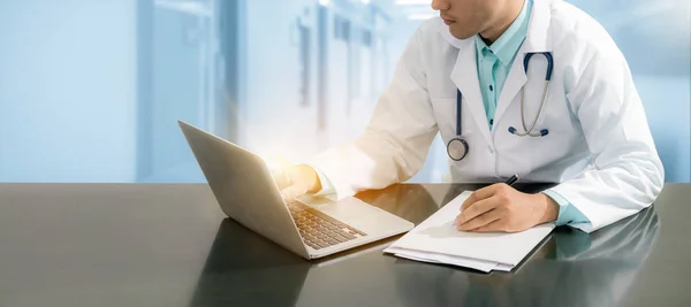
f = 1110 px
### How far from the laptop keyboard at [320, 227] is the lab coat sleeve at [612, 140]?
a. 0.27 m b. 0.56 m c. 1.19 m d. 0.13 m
b

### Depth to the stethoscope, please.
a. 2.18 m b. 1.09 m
a

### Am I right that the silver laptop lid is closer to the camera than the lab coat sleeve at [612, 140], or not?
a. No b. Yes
b

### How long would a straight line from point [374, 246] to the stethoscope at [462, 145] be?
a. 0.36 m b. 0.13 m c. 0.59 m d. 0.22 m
c

